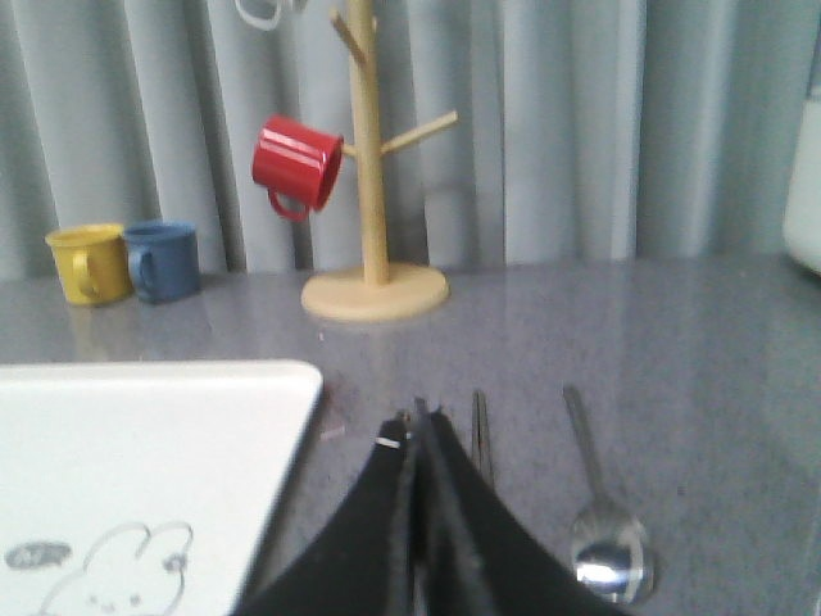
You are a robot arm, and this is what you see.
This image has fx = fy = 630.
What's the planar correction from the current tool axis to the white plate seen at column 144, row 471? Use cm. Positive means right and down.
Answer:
-15.5, 15.3
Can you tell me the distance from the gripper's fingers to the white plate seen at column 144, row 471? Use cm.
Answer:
30.0
